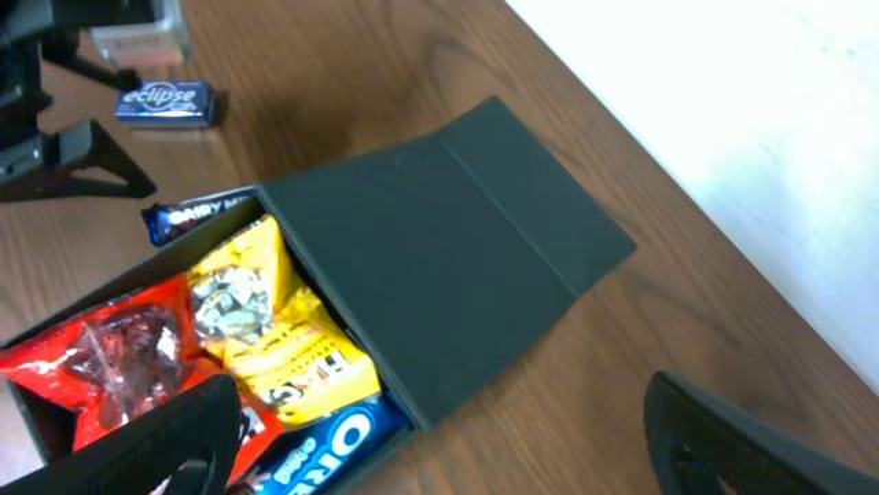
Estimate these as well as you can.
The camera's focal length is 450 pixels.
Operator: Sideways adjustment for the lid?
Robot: Right by 13 mm
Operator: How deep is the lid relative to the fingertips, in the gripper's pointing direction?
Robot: 262 mm
